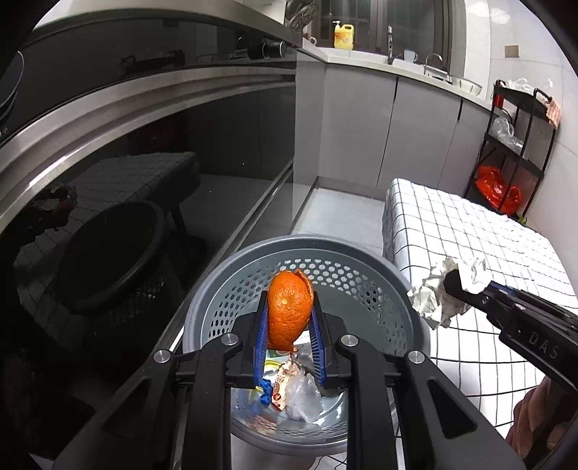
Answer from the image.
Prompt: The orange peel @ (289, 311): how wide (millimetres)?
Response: 20 mm

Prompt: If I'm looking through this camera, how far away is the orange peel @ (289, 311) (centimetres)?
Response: 9.9 cm

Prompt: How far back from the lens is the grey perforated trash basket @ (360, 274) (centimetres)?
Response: 29.6 cm

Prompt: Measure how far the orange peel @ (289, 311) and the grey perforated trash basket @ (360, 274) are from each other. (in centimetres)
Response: 22.1 cm

